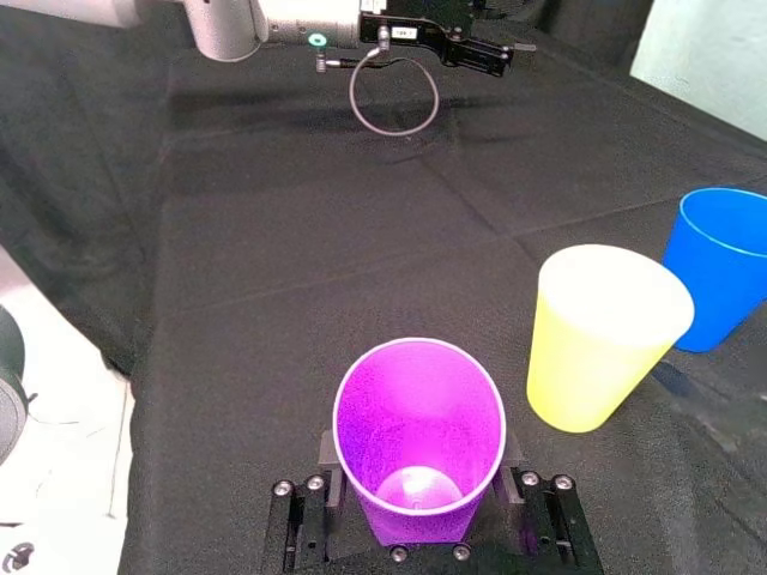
Input: width of the yellow-green cup seen at (614, 310)?
Output: 60 mm
Input: wondering how long the yellow-green cup seen at (614, 310) is
Output: 91 mm
Input: Could you estimate how far the blue cup seen at (725, 262) is from the camera?
Output: 232 mm
